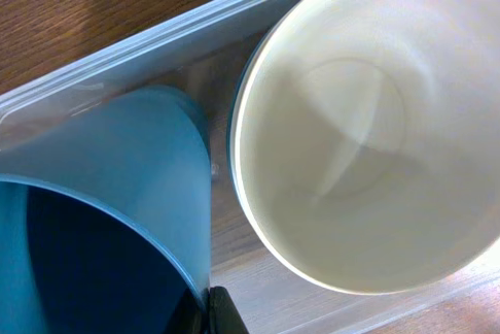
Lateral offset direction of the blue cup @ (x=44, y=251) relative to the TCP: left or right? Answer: left
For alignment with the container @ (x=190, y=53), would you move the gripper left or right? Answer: left
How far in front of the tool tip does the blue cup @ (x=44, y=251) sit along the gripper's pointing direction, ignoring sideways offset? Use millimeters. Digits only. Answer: 44
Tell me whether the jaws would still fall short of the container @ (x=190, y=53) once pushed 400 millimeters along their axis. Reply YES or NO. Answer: NO
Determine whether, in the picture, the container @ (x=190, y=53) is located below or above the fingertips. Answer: above
